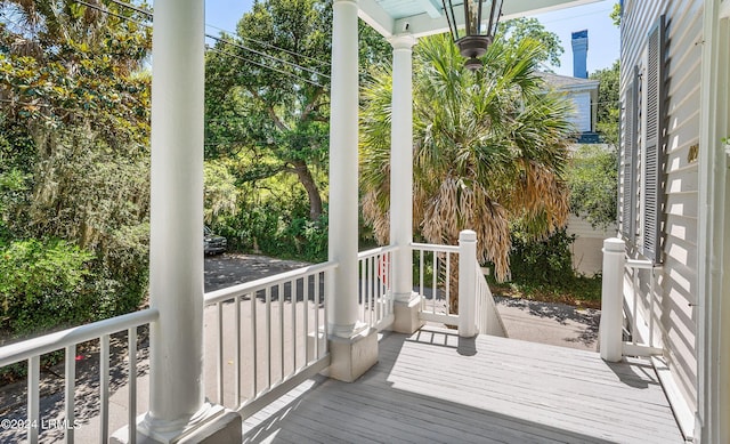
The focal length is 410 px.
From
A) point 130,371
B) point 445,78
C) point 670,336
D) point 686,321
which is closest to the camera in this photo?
point 130,371

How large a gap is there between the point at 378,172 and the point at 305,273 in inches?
113

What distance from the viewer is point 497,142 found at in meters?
5.05

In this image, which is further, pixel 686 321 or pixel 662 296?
pixel 662 296

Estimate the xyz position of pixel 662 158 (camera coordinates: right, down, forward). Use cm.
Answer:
(225, -48, 309)

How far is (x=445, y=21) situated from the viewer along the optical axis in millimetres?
3908

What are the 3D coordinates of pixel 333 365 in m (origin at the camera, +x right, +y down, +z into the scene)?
(-0.24, 1.08, 3.06)

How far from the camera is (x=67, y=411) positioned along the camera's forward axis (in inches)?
56.9

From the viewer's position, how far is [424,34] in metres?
4.11

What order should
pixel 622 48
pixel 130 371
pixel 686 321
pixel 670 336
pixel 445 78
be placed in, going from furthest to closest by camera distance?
pixel 622 48
pixel 445 78
pixel 670 336
pixel 686 321
pixel 130 371

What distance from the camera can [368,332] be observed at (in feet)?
10.6

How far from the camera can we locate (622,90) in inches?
243

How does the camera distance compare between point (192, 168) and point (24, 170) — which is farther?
point (24, 170)

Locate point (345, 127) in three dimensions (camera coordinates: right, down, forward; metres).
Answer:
(-0.15, -0.70, 3.04)

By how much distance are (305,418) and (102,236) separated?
19.1 feet

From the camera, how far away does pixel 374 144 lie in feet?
17.9

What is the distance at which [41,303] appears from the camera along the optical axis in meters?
6.13

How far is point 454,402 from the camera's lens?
2.75 meters

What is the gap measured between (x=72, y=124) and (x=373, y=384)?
6154 mm

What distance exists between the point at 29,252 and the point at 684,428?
7.44 metres

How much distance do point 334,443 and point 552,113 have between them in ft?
14.9

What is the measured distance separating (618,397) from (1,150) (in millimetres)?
7734

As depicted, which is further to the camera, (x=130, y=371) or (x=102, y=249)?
(x=102, y=249)
